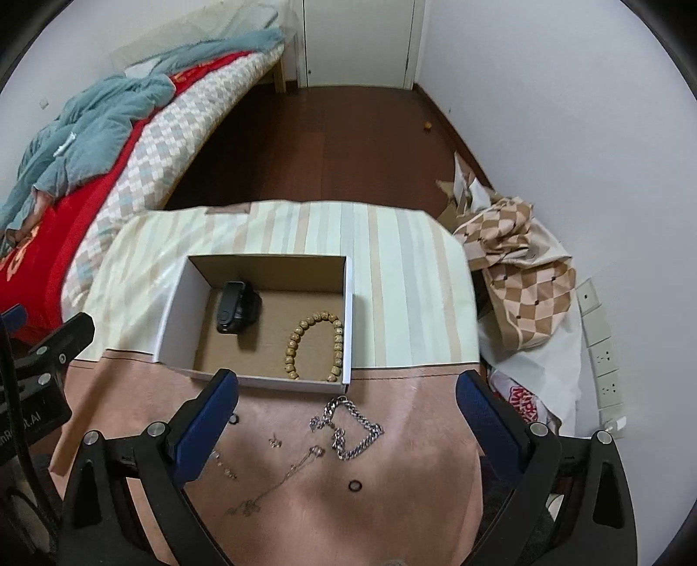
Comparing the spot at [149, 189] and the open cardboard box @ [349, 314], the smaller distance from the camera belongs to the open cardboard box @ [349, 314].
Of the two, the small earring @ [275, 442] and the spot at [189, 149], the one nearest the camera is the small earring @ [275, 442].
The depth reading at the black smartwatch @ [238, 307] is 25 cm.
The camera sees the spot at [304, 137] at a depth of 126 cm.
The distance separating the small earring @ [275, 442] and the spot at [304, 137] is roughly 144 cm.
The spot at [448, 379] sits 27 cm from the camera.
